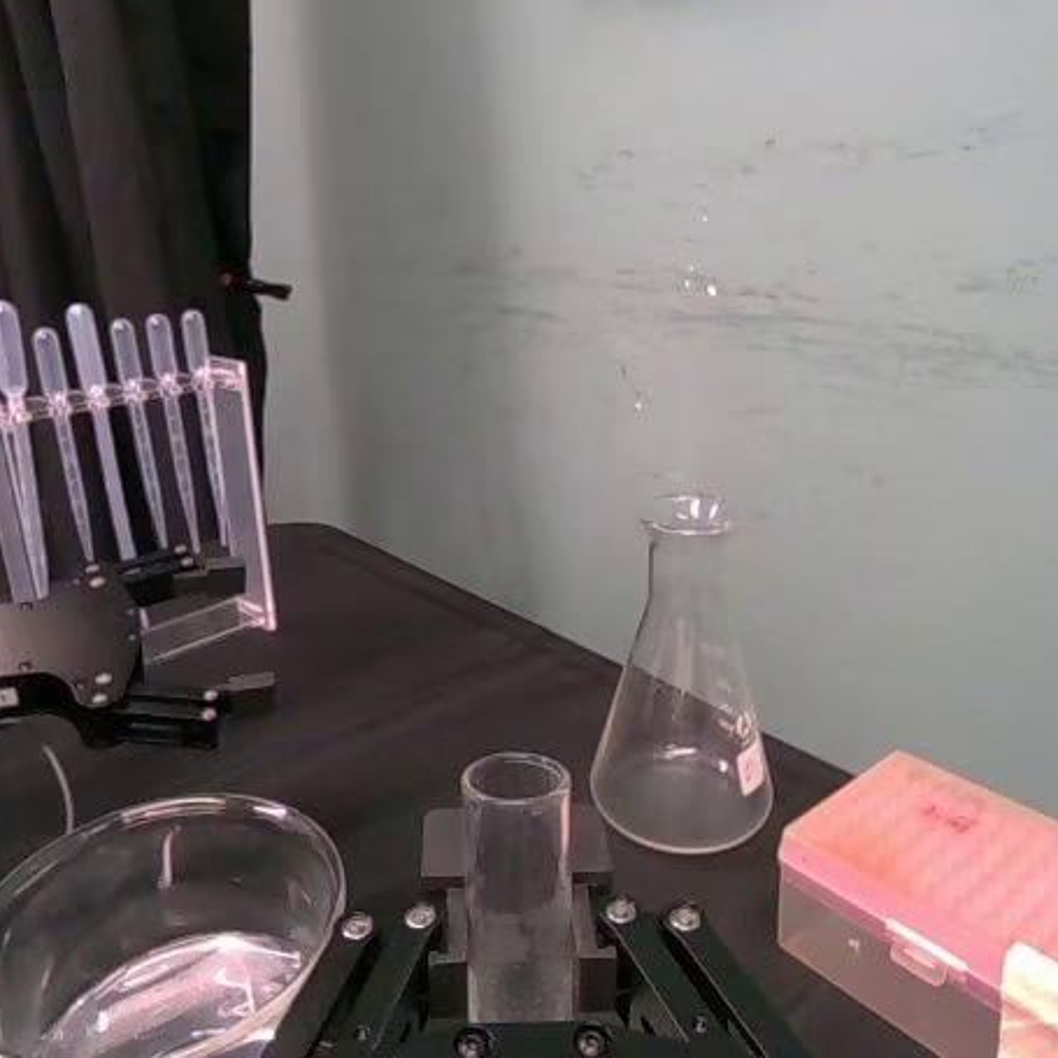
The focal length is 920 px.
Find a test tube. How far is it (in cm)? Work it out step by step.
Position in the image: (519, 882)
Endpoints: (466, 889), (571, 886)
Size in pixels = sqrt((571 - 466)**2 + (889 - 886)**2) = 105 px
Physical size ~ 1.7 cm
Depth = focal length * physical size / size in pixels = 920 * 1.7 / 105 = 14.9 cm
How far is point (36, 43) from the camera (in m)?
0.900
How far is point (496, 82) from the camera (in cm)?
94.5
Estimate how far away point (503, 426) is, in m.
1.087
